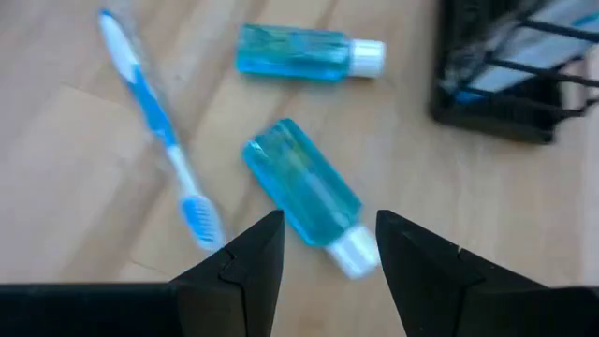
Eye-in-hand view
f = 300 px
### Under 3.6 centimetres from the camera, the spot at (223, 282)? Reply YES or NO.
NO

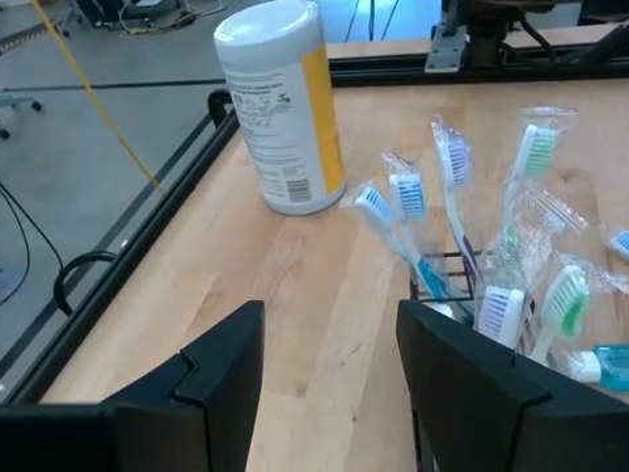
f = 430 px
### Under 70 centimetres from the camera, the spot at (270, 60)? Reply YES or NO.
YES

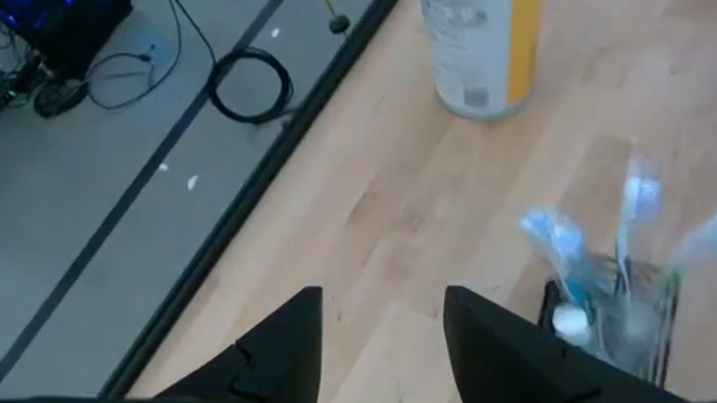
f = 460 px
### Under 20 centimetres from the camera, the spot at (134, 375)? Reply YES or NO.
NO

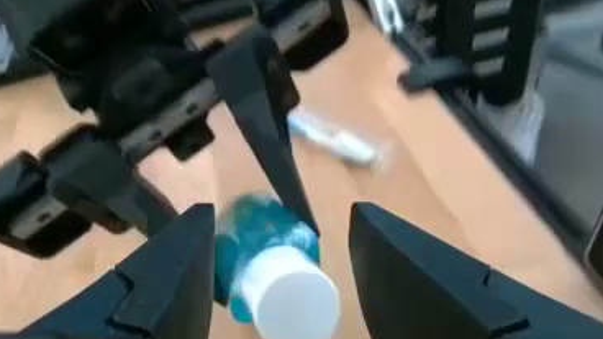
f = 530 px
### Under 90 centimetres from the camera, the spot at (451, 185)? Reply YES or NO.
YES

